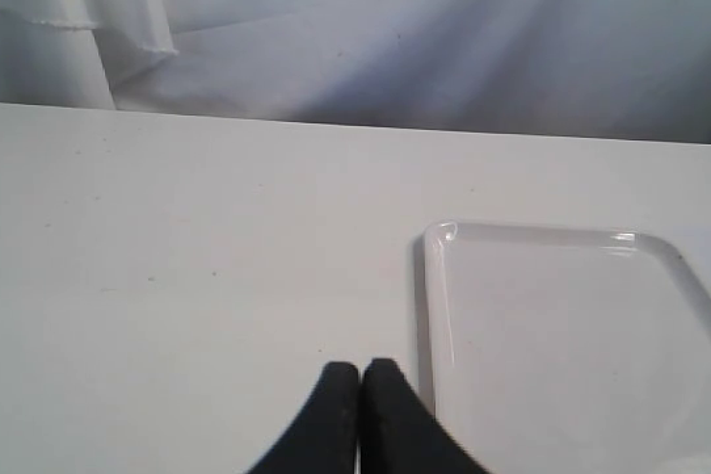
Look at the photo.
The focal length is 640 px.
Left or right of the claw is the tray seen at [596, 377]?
Right.

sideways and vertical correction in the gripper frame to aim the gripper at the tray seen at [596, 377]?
Right by 14.0 centimeters / down by 12.7 centimeters.

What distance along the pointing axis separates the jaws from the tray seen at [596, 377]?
Approx. 23.3 centimeters.

